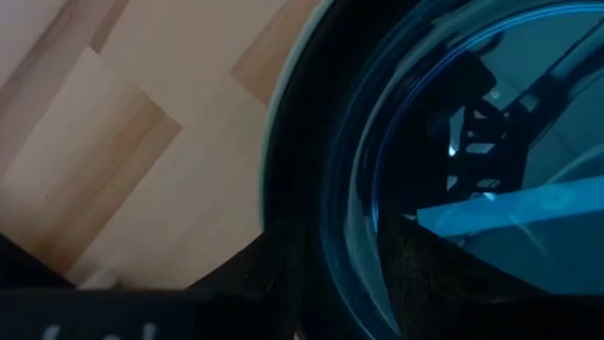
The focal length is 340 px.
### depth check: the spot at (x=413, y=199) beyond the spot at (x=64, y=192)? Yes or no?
no

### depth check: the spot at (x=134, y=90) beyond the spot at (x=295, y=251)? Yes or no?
yes

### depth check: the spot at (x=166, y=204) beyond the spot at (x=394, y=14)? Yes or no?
yes

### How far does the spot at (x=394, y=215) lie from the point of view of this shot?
9.6 cm

